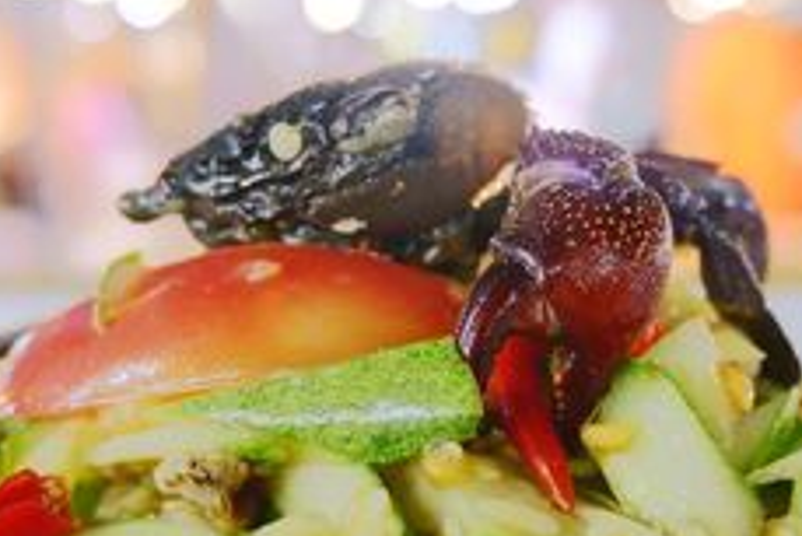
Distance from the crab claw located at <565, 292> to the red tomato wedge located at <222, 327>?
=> 4.7 centimetres.
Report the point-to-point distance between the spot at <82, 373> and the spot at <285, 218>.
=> 3.2 centimetres.
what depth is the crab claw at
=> 28.8 centimetres.
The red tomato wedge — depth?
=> 31.3 centimetres.
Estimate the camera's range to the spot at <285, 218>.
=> 32.3 centimetres.
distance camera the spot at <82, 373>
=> 32.1 centimetres.
